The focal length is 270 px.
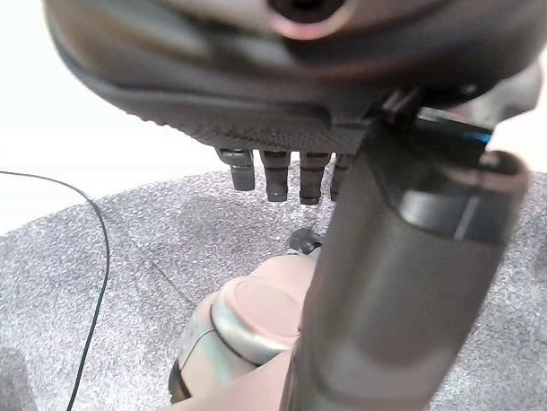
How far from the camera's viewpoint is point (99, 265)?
0.563 m

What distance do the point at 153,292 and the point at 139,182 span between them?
218mm

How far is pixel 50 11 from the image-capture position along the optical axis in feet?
0.166

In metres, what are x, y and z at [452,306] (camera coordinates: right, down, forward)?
(0.039, 0.022, 0.057)

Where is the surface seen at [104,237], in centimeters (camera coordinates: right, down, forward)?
(-33.4, 6.4, 56.2)

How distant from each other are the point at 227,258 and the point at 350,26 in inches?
20.79

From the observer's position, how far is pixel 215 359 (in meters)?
0.180

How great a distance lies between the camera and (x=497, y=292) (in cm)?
49.7

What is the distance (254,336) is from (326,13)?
0.181 meters

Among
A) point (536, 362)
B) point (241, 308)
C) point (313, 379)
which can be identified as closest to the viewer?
point (313, 379)

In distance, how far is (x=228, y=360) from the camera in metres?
0.178

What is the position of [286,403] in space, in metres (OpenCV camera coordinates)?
(0.006, 0.088, 0.117)

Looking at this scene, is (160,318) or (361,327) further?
(160,318)

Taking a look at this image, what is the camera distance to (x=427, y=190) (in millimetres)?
53

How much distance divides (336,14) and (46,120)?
0.705m

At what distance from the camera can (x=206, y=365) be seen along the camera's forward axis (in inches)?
7.11

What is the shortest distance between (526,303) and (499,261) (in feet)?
2.127

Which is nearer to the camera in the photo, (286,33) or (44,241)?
(286,33)

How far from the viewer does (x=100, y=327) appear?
563 millimetres

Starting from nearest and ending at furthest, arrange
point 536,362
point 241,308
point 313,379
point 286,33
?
1. point 286,33
2. point 313,379
3. point 241,308
4. point 536,362

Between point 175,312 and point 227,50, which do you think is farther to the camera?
point 175,312

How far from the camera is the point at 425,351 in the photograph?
6.2 cm
